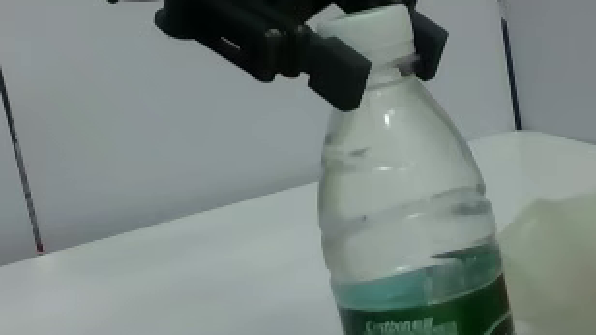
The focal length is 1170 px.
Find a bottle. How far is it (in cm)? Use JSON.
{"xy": [407, 225], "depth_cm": 38.6}
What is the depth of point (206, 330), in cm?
65.3
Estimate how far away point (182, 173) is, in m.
0.916
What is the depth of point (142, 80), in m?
0.895
